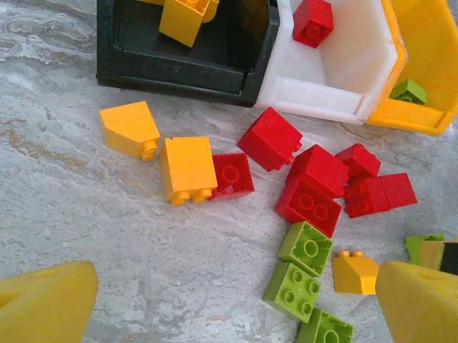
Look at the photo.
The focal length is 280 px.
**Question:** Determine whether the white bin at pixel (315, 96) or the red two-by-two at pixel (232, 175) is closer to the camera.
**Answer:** The red two-by-two is nearer.

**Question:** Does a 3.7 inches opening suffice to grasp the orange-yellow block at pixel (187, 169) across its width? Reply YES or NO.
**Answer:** YES

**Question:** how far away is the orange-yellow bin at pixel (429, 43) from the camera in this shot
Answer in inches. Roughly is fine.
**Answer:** It's roughly 13 inches from the lens.

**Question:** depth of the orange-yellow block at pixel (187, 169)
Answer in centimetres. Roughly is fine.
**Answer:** It's about 19 centimetres away.

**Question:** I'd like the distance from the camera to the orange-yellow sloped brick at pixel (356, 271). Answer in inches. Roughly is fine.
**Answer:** Maybe 9 inches.

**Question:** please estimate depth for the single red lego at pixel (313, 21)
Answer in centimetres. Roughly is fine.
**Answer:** Estimated at 29 centimetres.

